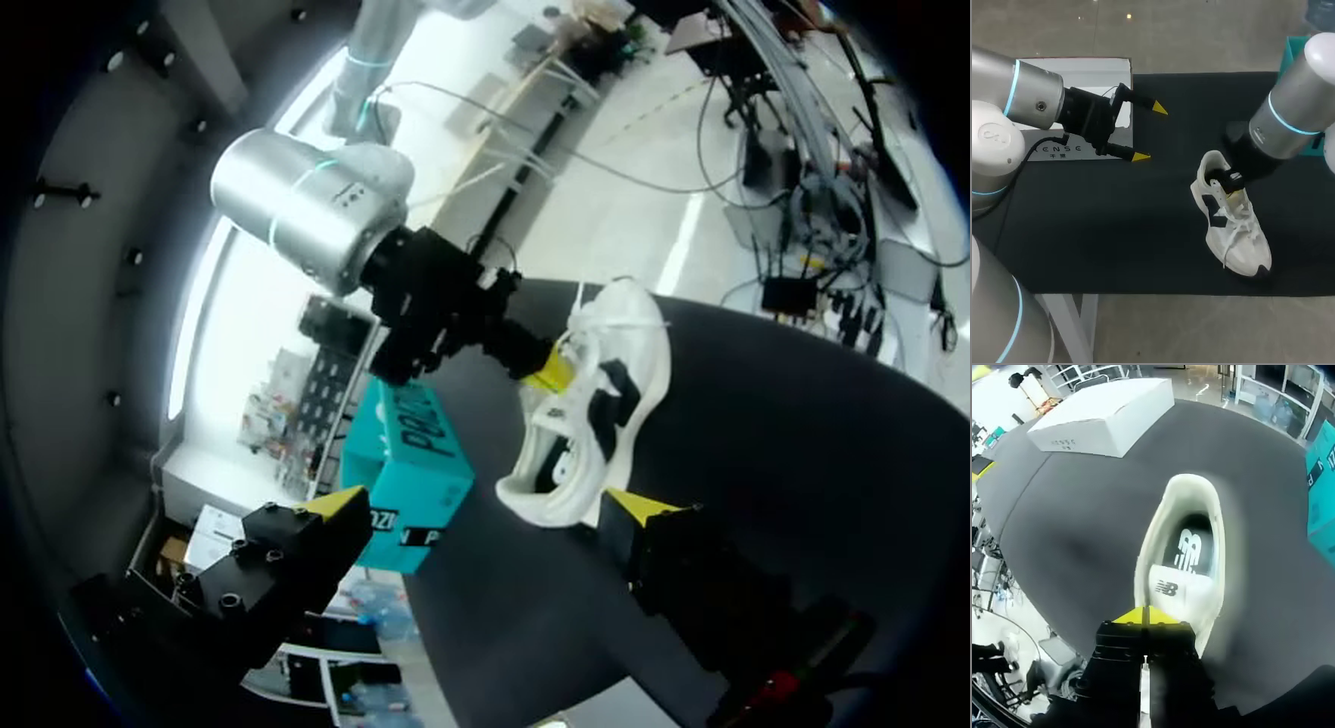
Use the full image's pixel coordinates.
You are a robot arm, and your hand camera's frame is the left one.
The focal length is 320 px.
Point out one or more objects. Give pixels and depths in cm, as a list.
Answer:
- shoe (583, 411): 27.9 cm
- teal box (407, 479): 47.1 cm

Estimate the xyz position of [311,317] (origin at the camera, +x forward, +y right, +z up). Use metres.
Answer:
(2.460, -1.517, 0.471)

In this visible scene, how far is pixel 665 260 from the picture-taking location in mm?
1266

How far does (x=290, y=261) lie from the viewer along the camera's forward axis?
0.213 m

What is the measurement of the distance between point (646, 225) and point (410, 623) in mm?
2702

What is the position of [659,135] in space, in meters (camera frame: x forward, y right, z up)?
(1.504, 1.192, 1.621)

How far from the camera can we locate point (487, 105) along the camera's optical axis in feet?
8.609

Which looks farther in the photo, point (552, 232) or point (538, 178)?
point (538, 178)

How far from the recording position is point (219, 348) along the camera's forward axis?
242.7cm

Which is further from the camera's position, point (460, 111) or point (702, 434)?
point (460, 111)

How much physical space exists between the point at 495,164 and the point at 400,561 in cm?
354.3

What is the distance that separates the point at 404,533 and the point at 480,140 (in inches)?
117.38

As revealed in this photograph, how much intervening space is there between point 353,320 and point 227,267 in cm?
151.6

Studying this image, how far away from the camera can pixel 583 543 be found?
30.9 cm

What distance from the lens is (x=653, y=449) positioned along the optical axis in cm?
28.7

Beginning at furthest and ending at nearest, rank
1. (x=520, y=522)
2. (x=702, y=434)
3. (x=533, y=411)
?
(x=520, y=522)
(x=533, y=411)
(x=702, y=434)

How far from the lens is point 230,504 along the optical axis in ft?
7.891

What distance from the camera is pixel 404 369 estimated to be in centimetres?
20.7
